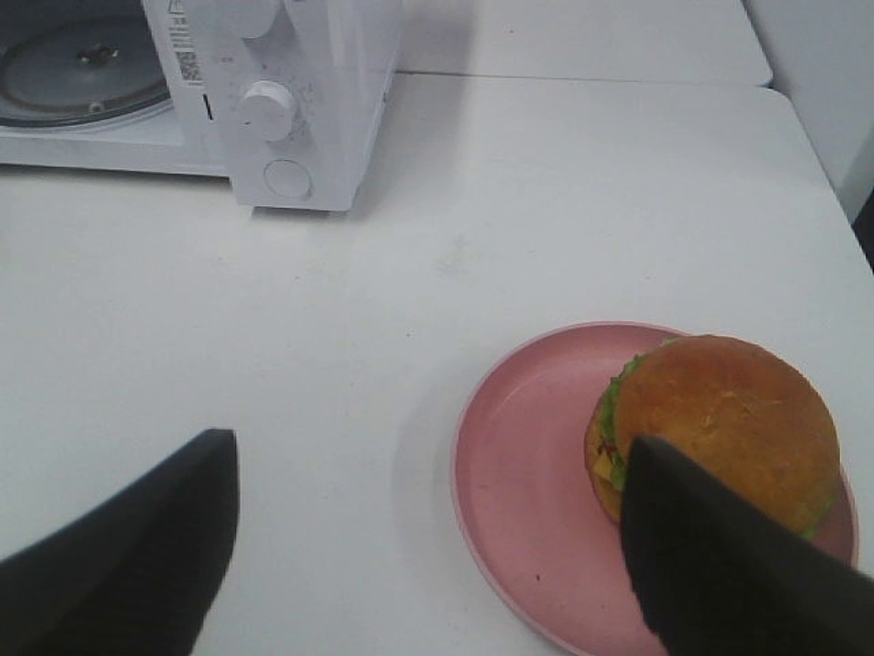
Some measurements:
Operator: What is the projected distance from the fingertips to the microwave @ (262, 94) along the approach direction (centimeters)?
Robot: 36.8 centimetres
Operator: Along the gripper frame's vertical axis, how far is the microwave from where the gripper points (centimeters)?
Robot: Up by 4.0 centimetres
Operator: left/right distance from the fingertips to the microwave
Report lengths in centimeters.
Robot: Left by 10.7 centimetres
